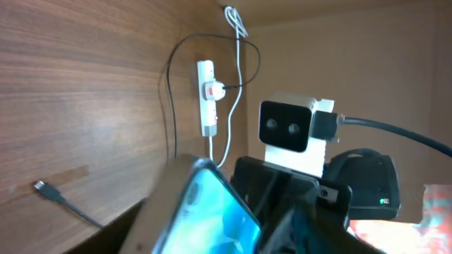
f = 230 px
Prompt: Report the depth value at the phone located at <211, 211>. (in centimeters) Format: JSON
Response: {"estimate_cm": 7.7}

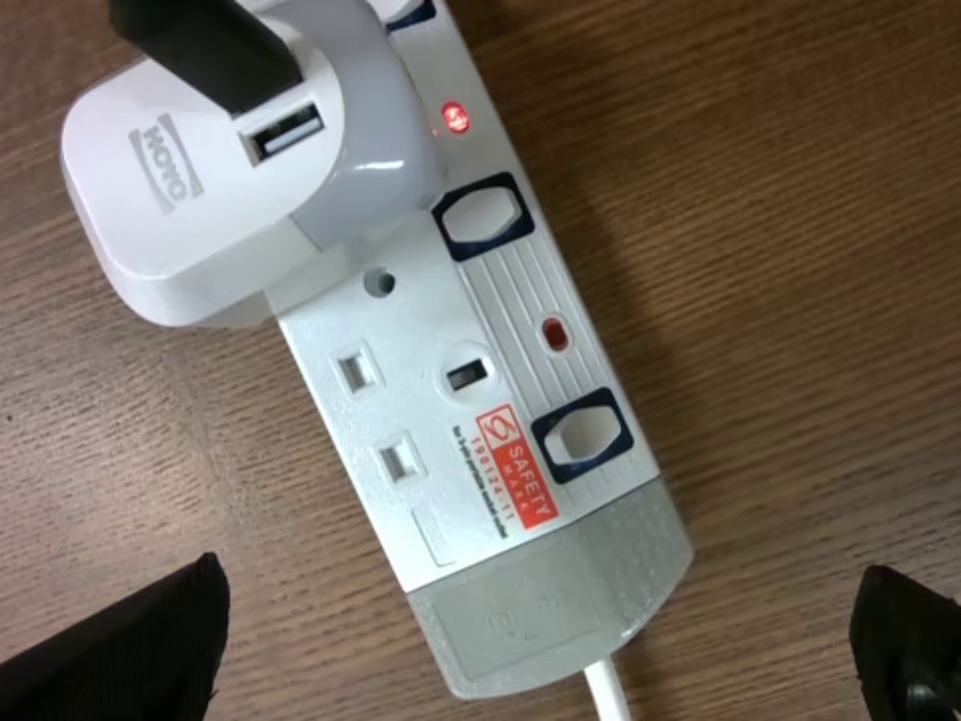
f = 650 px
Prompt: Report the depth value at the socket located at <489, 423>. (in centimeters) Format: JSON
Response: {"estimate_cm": 14.7}

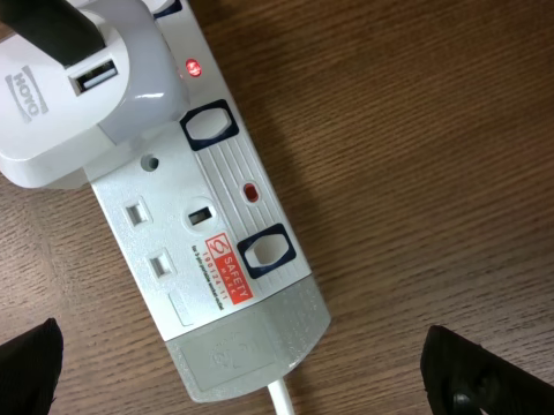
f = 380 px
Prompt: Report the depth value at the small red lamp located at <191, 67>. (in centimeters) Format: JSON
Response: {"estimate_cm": 14.7}

